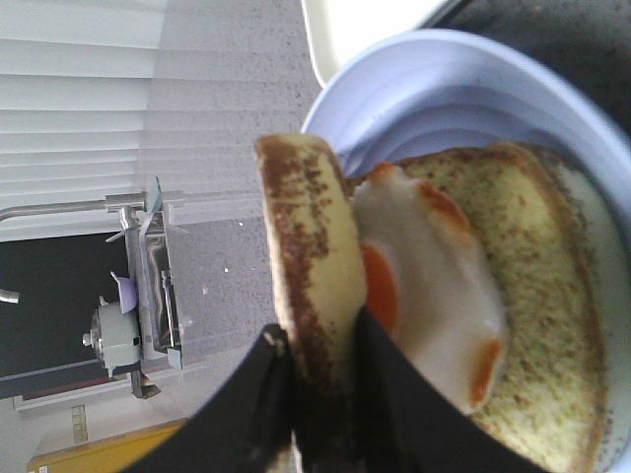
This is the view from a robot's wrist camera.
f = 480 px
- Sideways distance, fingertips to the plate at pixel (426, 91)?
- 3.9 centimeters right
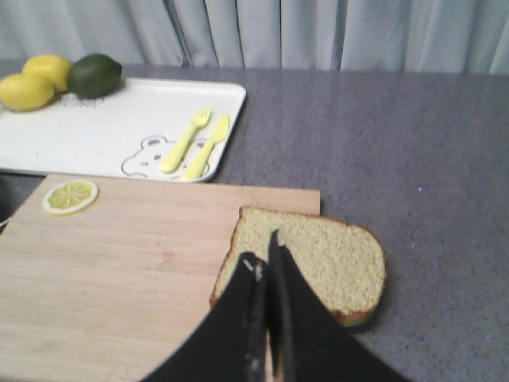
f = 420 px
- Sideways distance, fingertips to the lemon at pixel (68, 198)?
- 21.7 centimeters left
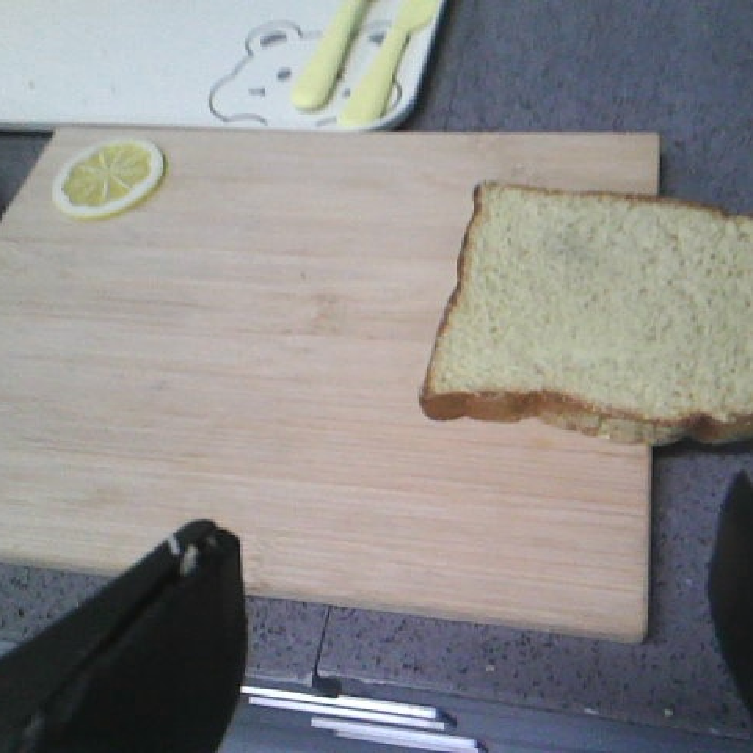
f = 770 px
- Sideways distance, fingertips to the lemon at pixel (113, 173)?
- 18.2 centimeters left
